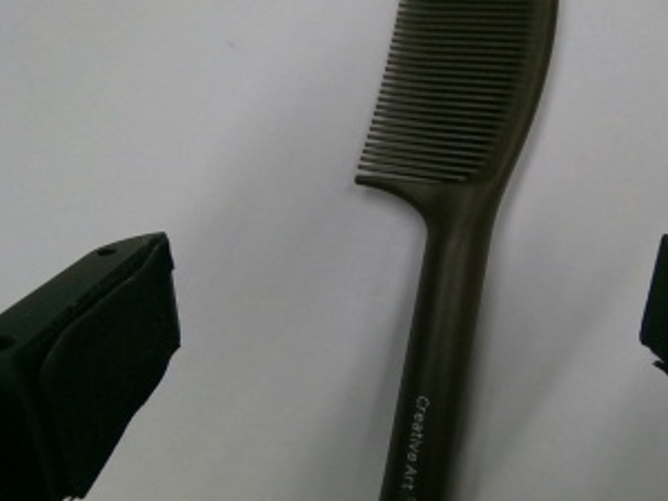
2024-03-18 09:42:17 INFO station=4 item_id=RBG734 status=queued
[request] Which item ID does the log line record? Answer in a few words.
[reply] RBG734
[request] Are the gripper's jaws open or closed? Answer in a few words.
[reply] Open, with a wide gap
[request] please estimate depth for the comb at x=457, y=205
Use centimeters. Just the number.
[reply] 14.3
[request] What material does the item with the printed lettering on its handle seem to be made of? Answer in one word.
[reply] Plastic
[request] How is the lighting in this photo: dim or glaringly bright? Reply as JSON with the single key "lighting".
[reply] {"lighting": "dim"}
